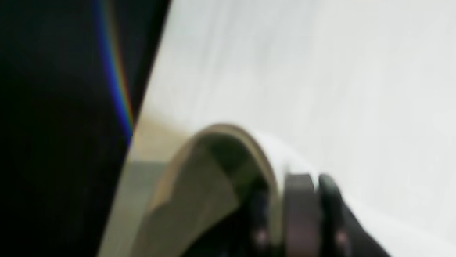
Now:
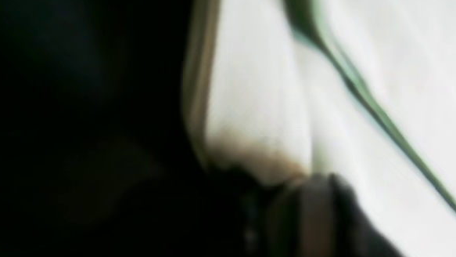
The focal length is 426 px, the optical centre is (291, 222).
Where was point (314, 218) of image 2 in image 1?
moved
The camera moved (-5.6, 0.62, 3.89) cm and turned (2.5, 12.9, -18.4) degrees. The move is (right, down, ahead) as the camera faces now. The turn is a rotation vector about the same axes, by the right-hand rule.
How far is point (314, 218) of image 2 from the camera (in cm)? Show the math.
In image 1: it moved, so can't triangulate
Depth by eye ~ 9.7 cm
